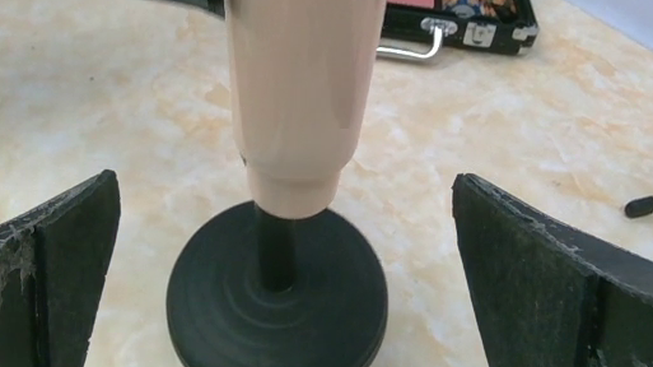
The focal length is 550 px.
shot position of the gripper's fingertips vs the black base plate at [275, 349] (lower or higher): higher
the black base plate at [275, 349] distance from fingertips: 5.2 in
